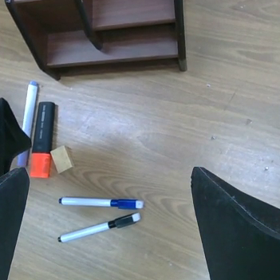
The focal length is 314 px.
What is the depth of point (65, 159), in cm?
41.5
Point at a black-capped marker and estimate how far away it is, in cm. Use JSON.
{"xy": [100, 228], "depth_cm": 39.2}
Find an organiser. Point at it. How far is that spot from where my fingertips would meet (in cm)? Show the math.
Where the fingertips would meet: at (108, 174), depth ≈ 14.9 cm
Organiser: at (127, 20), depth ≈ 34.5 cm
Forward = object depth - fingertip depth = 34.5 - 14.9 = 19.6 cm
Right of the fingertips ≈ 1.3 cm
Down from the fingertips ≈ -14.4 cm
Straight-line distance = √(forward² + right² + down²) = √(19.6² + 1.3² + (-14.4)²) = 24.4 cm
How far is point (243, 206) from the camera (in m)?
0.09
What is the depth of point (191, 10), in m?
0.42
